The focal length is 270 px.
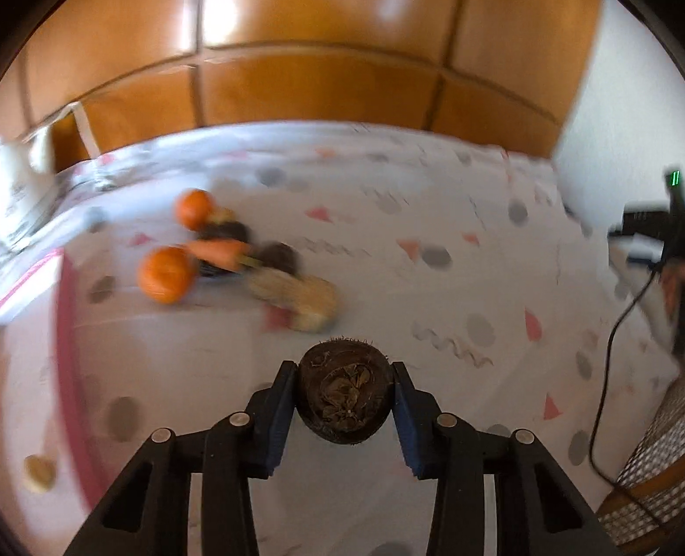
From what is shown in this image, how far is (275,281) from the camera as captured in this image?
6.73 inches

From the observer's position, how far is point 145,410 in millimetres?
118

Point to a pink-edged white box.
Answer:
(66, 299)

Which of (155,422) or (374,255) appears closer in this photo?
(155,422)

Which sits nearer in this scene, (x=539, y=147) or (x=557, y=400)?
(x=557, y=400)

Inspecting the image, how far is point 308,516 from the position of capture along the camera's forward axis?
3.83 inches

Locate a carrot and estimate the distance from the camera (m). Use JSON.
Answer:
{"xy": [218, 253], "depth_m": 0.166}

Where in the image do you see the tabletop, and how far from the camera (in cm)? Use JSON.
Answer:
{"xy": [452, 211], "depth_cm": 29.9}

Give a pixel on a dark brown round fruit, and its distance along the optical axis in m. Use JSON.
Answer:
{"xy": [345, 393], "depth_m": 0.101}

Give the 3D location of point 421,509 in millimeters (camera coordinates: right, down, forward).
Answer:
(44, 128, 103)

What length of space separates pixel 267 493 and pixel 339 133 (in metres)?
0.436

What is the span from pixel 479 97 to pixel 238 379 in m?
0.559

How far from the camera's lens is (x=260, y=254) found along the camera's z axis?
0.173m

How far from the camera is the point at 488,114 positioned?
0.398 m

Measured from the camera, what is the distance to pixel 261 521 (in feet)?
0.298

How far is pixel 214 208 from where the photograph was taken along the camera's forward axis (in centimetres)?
22.3

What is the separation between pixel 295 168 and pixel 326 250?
128 mm

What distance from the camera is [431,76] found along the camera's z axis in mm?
340

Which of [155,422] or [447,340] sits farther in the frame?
[447,340]

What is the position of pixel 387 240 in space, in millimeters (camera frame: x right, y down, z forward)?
(42, -35, 249)

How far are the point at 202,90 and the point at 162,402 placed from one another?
0.415m
